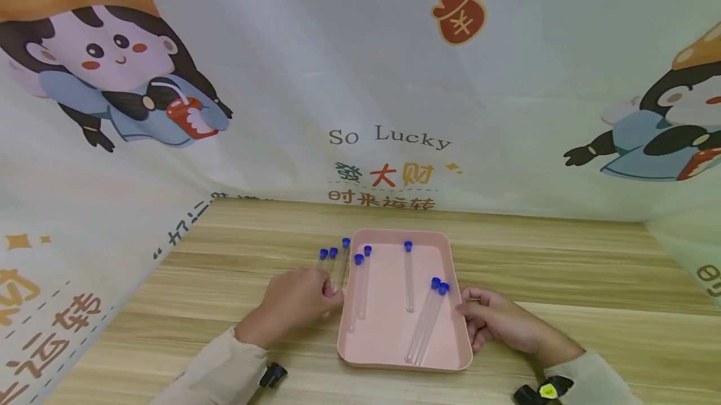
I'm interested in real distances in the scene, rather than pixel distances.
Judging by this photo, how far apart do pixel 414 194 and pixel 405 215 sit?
0.06 m

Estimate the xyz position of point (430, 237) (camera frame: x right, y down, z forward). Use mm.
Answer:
(127, 82, 599)

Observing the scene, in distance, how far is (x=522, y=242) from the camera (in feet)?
1.92

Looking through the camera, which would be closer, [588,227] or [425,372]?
[425,372]

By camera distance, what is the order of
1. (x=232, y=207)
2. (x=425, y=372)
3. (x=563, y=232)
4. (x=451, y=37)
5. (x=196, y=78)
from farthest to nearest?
1. (x=232, y=207)
2. (x=563, y=232)
3. (x=196, y=78)
4. (x=425, y=372)
5. (x=451, y=37)

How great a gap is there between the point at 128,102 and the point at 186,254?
0.32 meters

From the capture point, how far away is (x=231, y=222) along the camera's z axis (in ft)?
2.13

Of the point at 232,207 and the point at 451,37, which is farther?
the point at 232,207

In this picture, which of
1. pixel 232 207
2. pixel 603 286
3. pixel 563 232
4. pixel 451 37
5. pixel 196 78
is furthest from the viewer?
pixel 232 207

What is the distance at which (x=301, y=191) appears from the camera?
68.0cm

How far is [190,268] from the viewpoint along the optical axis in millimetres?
556

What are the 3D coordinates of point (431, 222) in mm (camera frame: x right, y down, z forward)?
(137, 52, 638)

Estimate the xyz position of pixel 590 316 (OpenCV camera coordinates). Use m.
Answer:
(0.356, 0.207, 0.469)

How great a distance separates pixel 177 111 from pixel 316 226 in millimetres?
342

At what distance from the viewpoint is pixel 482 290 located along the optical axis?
0.46 meters

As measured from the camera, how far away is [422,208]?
68.5 cm

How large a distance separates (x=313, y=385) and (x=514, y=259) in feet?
1.39

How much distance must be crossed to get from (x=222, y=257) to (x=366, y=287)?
0.964 ft

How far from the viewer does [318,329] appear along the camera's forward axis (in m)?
0.47

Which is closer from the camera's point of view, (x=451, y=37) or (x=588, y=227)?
(x=451, y=37)

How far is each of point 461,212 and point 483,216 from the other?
4.7 cm

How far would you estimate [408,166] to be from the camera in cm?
57.6

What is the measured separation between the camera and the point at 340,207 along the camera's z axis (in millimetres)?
691
